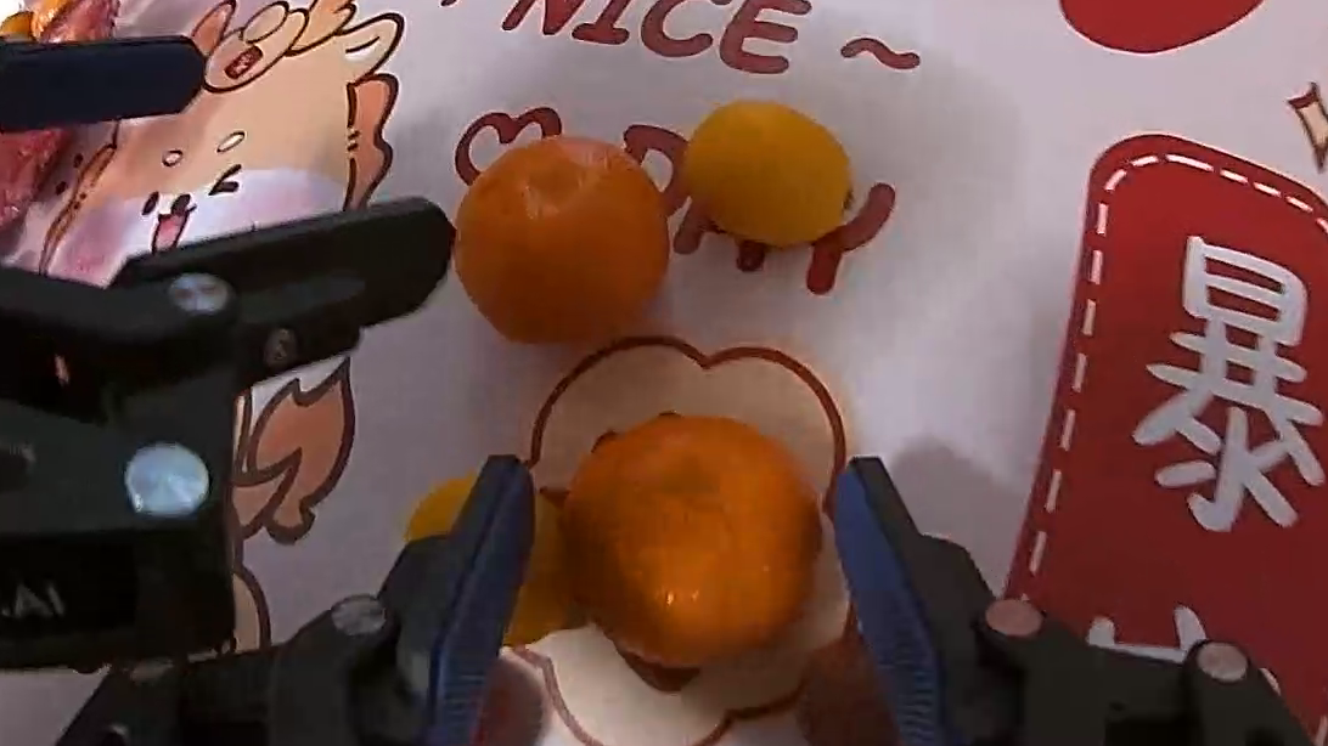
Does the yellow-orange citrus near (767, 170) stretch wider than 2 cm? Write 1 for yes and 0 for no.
1
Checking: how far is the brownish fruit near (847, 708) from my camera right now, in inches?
4 in
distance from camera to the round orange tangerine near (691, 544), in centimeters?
11 cm
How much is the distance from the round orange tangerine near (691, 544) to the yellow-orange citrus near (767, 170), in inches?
3 in
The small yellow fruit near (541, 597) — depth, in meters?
0.12 m
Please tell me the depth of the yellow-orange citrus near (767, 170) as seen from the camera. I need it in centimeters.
15 cm
